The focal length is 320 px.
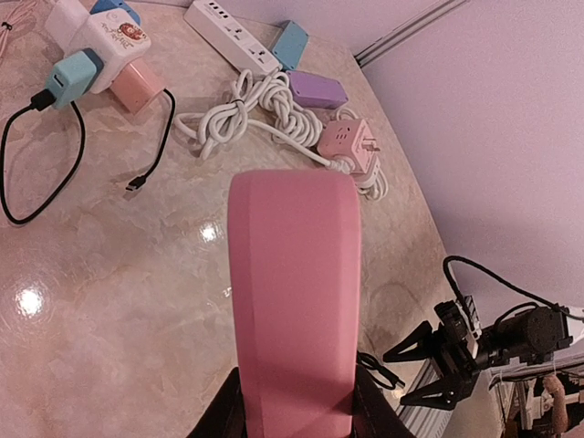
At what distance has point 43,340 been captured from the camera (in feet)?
0.60

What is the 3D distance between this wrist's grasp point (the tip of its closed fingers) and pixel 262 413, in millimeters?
22

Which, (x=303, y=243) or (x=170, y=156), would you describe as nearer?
(x=303, y=243)

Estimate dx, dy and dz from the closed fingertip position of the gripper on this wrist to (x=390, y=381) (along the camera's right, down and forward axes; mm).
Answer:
(144, 191, 331)

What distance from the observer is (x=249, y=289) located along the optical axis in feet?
0.23

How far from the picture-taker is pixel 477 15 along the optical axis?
60.0 cm

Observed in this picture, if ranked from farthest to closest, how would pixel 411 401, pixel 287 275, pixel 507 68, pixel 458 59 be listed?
pixel 458 59, pixel 507 68, pixel 411 401, pixel 287 275

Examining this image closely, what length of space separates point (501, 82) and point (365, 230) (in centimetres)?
52.7

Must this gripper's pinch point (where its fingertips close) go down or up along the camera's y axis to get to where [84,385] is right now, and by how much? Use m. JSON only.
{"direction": "down", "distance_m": 0.079}

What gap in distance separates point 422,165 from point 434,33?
36.3cm

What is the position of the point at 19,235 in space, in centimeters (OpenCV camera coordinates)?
(-21.7, 1.3, 19.1)

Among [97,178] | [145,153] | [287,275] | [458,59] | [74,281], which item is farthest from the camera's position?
[458,59]

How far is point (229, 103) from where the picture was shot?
378mm

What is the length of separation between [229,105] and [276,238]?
1.044 ft

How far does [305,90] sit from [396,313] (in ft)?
1.29

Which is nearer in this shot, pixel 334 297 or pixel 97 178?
pixel 334 297

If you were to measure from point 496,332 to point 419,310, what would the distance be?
22.3 centimetres

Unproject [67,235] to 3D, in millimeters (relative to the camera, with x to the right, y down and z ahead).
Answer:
(-186, 13, 222)

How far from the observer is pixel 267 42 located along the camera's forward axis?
51.1cm

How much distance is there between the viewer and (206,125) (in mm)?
309

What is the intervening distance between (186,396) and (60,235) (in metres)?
0.17

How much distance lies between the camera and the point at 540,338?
288 mm

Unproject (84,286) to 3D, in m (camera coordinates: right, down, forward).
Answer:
(-0.169, 0.055, 0.220)

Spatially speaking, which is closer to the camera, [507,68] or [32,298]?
[32,298]

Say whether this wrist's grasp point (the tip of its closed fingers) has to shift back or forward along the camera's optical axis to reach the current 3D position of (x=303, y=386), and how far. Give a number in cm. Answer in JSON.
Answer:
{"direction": "back", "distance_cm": 2.1}

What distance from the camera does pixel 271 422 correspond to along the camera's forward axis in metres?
0.07

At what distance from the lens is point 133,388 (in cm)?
21.8
